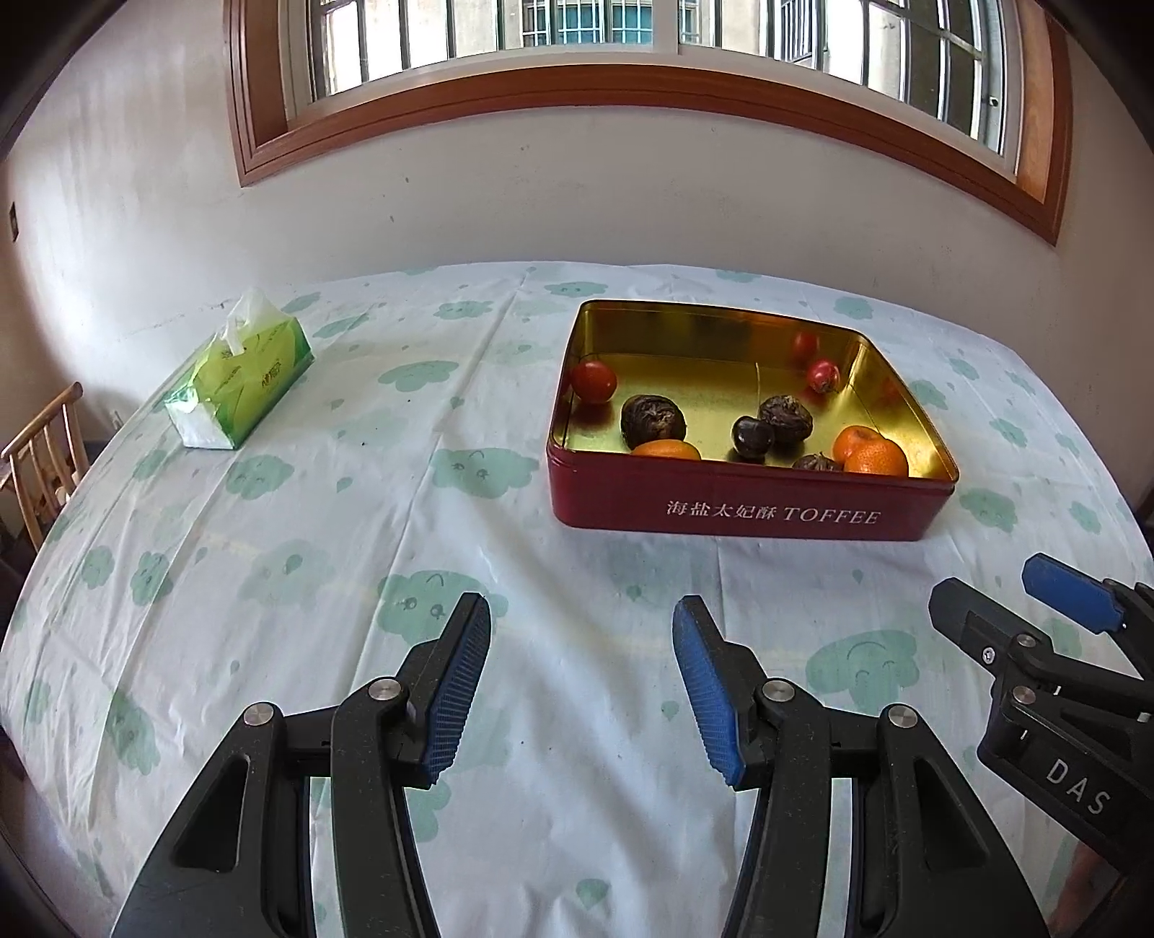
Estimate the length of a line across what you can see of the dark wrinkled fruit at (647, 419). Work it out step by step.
Physical size ≈ 3.5 cm
Edges: (621, 424), (681, 413)
Size in pixels = √((681 - 621)² + (424 - 413)²) = 61 px
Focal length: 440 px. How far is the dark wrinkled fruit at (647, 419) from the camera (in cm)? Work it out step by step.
Depth = focal length · physical size / size in pixels = 440 · 3.5 / 61 = 25.2 cm
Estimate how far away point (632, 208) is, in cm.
55.1
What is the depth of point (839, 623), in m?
0.186
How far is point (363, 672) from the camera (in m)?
0.174
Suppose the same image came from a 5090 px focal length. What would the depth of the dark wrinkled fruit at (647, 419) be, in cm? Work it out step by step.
Depth = focal length · physical size / size in pixels = 5090 · 3.5 / 61 = 292.0 cm
